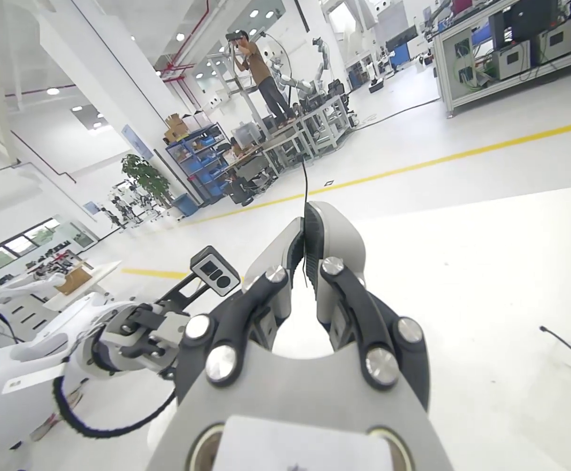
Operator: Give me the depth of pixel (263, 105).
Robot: ~176.1 inches.
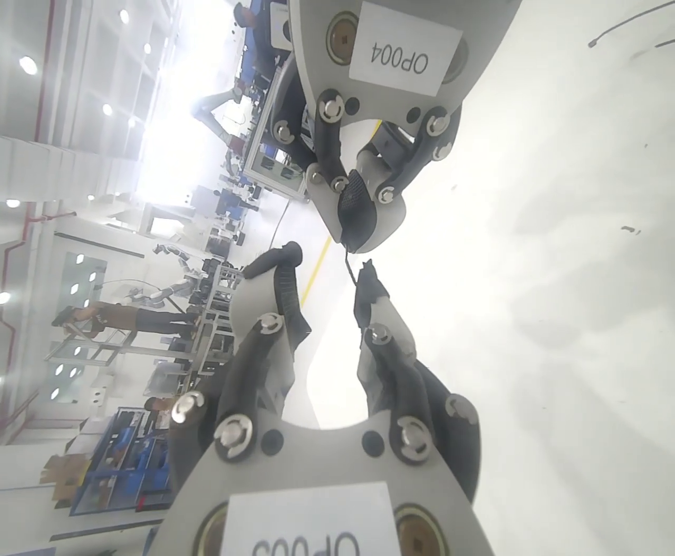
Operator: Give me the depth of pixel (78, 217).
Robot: ~188.3 inches.
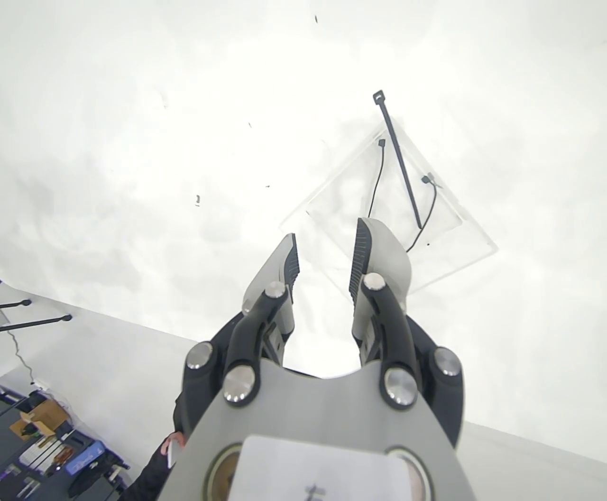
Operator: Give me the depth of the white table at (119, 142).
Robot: ~7.9 inches.
